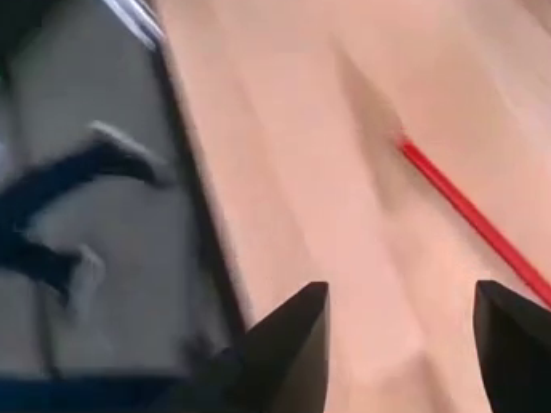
Looking at this photo, would you say the spot at pixel 247,84 is nearer to the camera than the spot at pixel 337,242?
nope
the depth at the spot at pixel 545,32?
approximately 23.2 cm
Report the depth value at the spot at pixel 510,370.
approximately 8.0 cm
So how far away from us is the spot at pixel 458,138 in this picture?
approximately 25.0 cm
The spot at pixel 431,229 is how far from the camera?
approximately 24.9 cm
Let me know whether the spot at pixel 396,336 is farther from the camera than 50 cm.
nope
